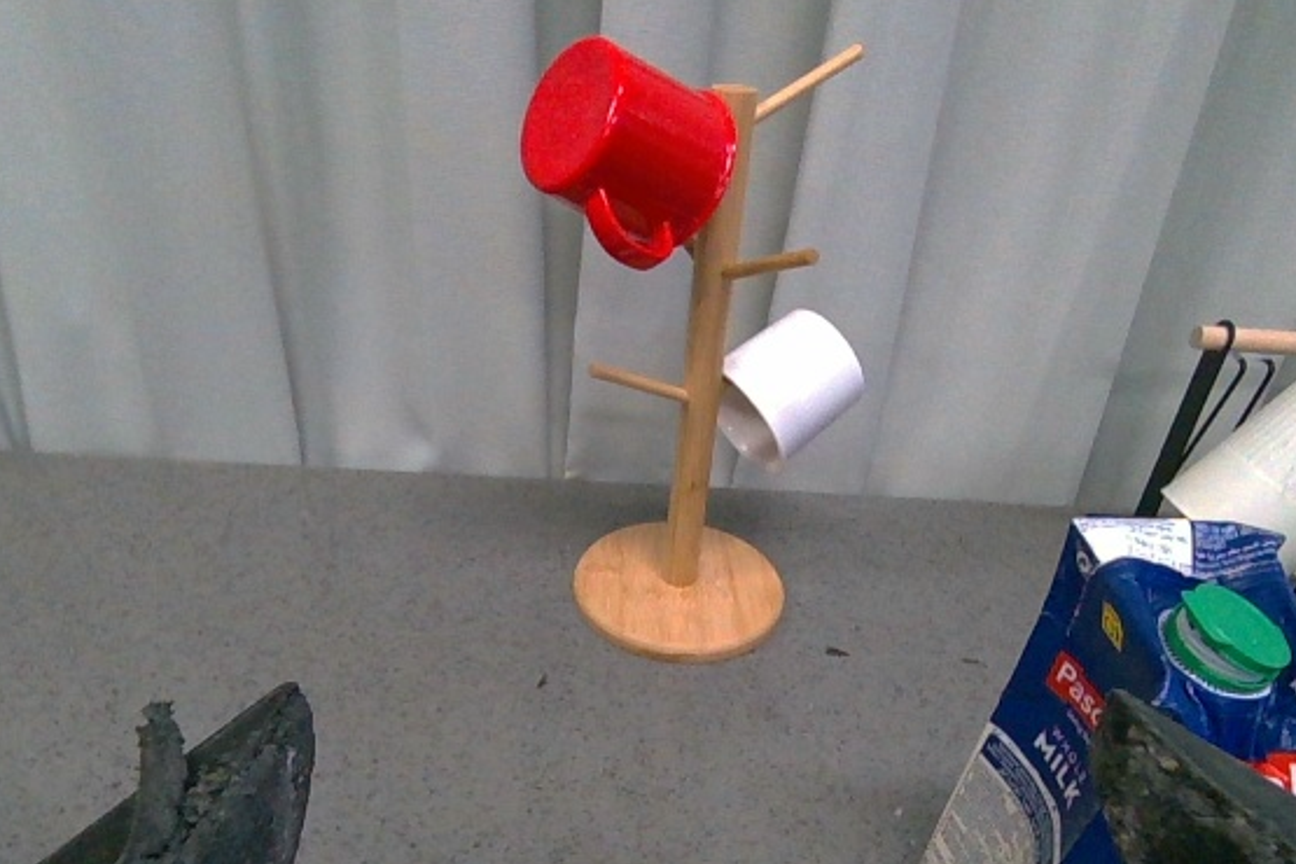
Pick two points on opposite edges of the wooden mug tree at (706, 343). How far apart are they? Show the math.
Physical size ≈ 29.0 cm
Endpoints: (661, 656), (744, 88)
Size in pixels = √((744 − 661)² + (656 − 88)²) = 574 px
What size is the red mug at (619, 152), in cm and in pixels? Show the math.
Physical size ≈ 9.1 cm
Endpoints: (529, 107), (717, 201)
Size in pixels = √((717 − 529)² + (201 − 107)²) = 210 px
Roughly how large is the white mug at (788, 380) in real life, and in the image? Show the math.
Physical size ≈ 8.4 cm
Endpoints: (727, 433), (842, 334)
Size in pixels = √((842 − 727)² + (433 − 334)²) = 152 px
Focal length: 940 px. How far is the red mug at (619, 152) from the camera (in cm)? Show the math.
Depth = focal length × physical size ÷ size in pixels = 940 × 9.1 ÷ 210 = 40.7 cm
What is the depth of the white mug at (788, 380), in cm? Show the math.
Depth = focal length × physical size ÷ size in pixels = 940 × 8.4 ÷ 152 = 51.9 cm
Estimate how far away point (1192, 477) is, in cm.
53.9
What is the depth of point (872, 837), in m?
0.435
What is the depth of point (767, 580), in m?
0.581
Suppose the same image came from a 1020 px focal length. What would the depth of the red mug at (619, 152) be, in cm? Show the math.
Depth = focal length × physical size ÷ size in pixels = 1020 × 9.1 ÷ 210 = 44.2 cm
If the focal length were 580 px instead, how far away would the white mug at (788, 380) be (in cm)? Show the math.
Depth = focal length × physical size ÷ size in pixels = 580 × 8.4 ÷ 152 = 32.1 cm
